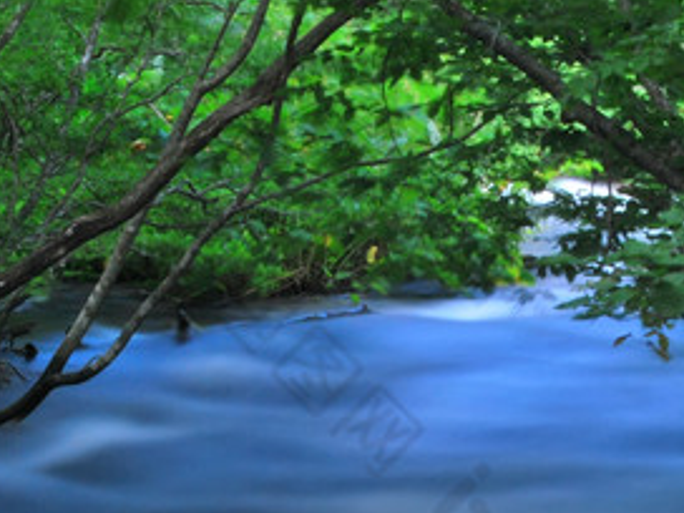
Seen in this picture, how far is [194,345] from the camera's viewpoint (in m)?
10.8

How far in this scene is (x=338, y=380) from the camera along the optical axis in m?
10.3

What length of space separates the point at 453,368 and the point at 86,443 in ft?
10.3

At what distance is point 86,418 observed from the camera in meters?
9.02

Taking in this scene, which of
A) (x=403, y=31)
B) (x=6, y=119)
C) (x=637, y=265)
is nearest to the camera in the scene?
(x=637, y=265)

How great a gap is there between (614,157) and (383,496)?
3273mm

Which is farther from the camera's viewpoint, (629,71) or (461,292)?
(461,292)

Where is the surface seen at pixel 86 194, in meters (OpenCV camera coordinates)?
(-1.66, -0.40, 9.21)

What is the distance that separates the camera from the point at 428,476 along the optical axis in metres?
8.20

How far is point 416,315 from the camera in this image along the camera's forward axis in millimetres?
12035

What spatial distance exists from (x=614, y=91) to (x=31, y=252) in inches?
174

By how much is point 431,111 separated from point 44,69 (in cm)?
400

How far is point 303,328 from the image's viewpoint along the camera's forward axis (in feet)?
37.1

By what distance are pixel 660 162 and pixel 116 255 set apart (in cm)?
385

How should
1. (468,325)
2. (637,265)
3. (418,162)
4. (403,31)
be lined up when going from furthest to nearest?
(468,325)
(418,162)
(403,31)
(637,265)

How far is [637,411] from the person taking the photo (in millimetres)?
9382

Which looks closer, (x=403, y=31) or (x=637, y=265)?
(x=637, y=265)

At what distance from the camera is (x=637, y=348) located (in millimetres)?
10897

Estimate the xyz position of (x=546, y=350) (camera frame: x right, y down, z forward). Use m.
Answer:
(1.55, 0.72, 10.87)

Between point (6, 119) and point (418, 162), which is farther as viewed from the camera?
point (6, 119)

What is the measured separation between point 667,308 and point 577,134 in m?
2.17

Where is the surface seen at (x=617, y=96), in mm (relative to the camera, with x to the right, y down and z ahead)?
(957, -554, 5038)

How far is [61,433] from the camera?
28.6 ft
